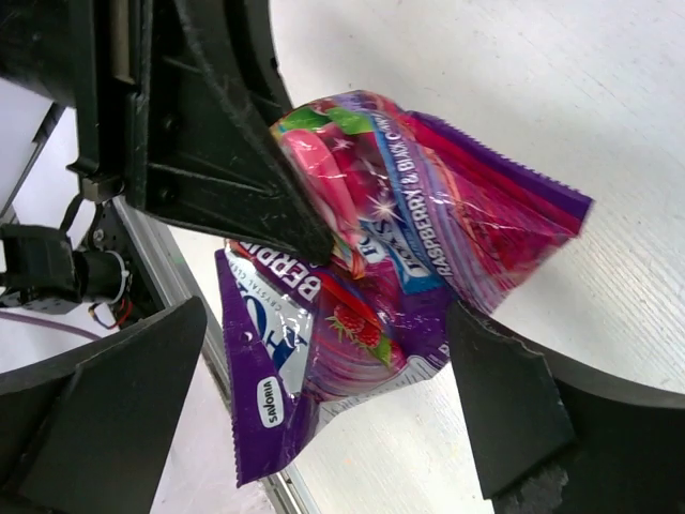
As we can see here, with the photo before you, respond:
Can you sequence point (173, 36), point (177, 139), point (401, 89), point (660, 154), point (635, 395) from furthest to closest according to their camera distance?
point (401, 89), point (660, 154), point (177, 139), point (173, 36), point (635, 395)

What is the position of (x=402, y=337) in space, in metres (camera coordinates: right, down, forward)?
(0.023, 0.029, 0.163)

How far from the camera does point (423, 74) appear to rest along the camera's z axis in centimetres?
34.9

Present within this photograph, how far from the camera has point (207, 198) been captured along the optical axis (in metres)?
0.17

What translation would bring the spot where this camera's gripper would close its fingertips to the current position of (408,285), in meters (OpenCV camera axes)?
(0.031, -0.008, 0.007)

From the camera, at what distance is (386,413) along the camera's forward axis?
34.8cm

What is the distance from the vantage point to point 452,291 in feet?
0.50

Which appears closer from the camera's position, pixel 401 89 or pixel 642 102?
pixel 642 102

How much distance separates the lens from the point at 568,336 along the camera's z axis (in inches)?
11.24

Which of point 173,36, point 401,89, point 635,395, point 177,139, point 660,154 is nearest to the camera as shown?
point 635,395

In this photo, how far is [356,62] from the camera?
0.38 m

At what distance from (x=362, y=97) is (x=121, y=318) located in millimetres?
473

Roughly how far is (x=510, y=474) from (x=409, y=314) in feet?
0.24

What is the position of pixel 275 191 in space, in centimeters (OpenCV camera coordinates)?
(-2.6, -2.8, 16.2)

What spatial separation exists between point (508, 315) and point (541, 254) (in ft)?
0.59

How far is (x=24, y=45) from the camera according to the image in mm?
155

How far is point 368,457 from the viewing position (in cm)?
35.4

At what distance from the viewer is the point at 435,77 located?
34.4 centimetres

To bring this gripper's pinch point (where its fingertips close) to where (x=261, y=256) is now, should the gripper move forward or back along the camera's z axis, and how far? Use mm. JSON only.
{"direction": "forward", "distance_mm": 30}

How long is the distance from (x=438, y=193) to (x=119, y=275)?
0.47 m

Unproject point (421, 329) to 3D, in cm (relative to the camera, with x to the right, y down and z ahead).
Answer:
(3.0, 2.5, 16.1)

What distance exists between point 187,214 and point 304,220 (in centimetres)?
5.1

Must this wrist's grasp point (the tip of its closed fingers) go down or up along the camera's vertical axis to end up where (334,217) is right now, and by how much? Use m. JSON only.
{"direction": "up", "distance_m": 0.034}

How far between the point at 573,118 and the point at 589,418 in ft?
0.94

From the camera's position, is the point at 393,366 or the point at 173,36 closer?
the point at 173,36

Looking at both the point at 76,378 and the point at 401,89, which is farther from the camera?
the point at 401,89

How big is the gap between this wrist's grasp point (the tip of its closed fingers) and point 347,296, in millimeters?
20
